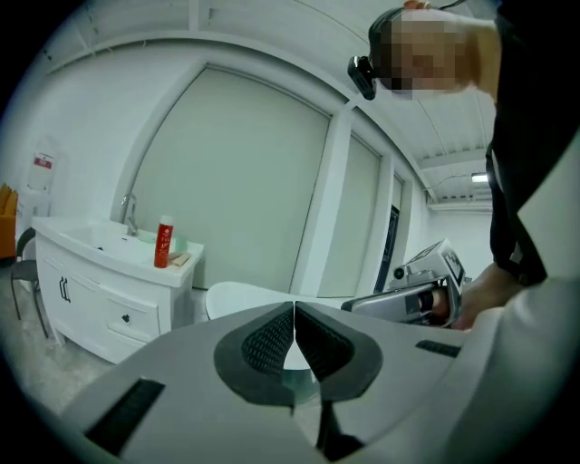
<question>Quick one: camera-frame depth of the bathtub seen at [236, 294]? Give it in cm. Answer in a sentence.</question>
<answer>Looking through the camera, the bathtub seen at [236, 294] is about 78.5 centimeters away.</answer>
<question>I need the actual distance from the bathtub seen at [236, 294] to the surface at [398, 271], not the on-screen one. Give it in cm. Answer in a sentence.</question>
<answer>As the crow flies, the bathtub seen at [236, 294] to the surface at [398, 271] is 86.0 centimeters.</answer>
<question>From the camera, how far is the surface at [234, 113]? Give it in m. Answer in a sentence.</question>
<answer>The estimated depth of the surface at [234, 113] from the camera is 0.969 meters.</answer>
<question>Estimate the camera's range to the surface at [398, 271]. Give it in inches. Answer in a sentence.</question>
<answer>Seen from the camera, the surface at [398, 271] lies at a depth of 7.1 inches.</answer>
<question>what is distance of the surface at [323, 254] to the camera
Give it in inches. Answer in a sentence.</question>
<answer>The surface at [323, 254] is at a depth of 49.5 inches.</answer>
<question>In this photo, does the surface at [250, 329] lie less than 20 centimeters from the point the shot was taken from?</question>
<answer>Yes</answer>
